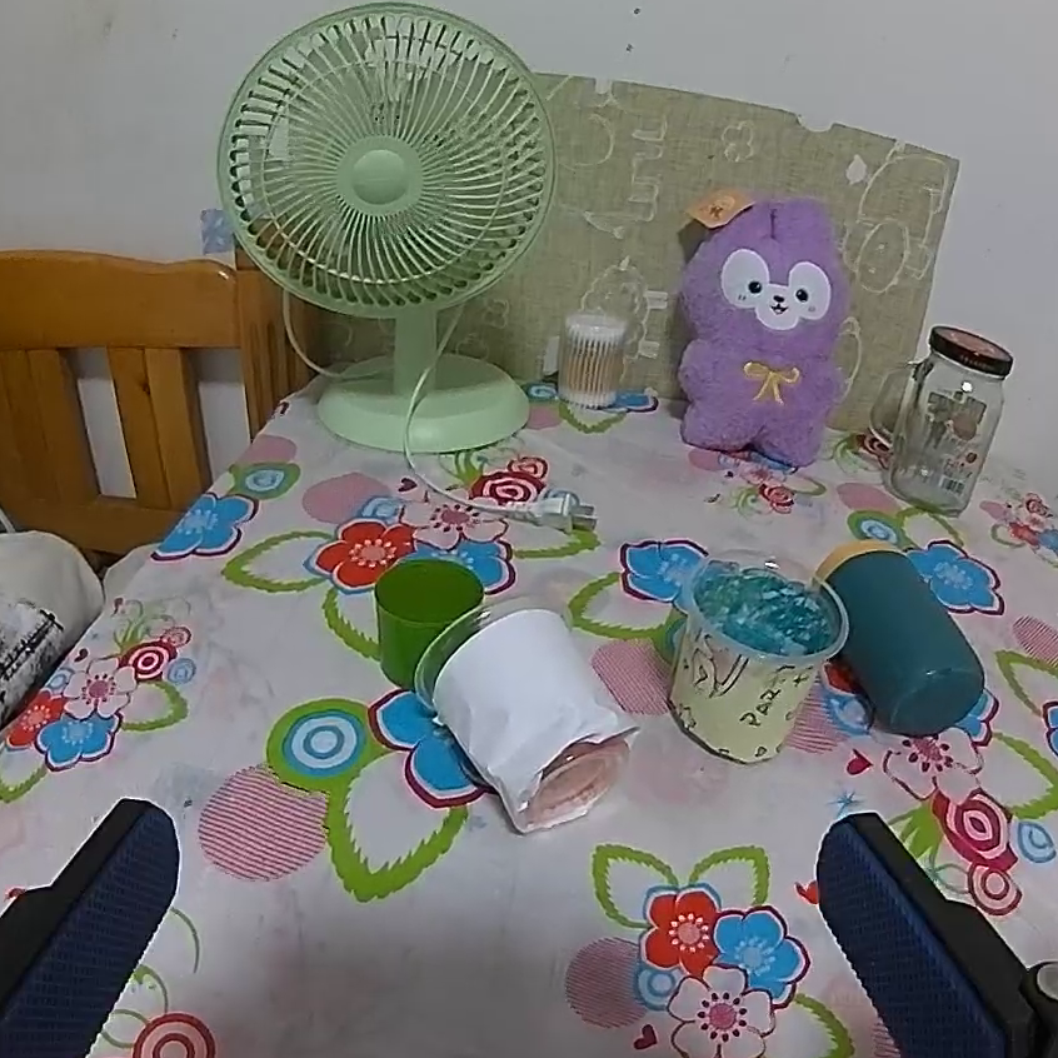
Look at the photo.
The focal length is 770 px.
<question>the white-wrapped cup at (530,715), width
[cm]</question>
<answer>6cm.</answer>
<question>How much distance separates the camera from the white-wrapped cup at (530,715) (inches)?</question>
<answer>12in.</answer>
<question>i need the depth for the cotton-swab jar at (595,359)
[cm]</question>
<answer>65cm.</answer>
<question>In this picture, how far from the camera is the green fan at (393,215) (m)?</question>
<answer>0.43m.</answer>
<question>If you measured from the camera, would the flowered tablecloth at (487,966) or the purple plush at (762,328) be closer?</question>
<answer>The flowered tablecloth.</answer>
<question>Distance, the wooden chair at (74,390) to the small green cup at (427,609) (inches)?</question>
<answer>25in.</answer>
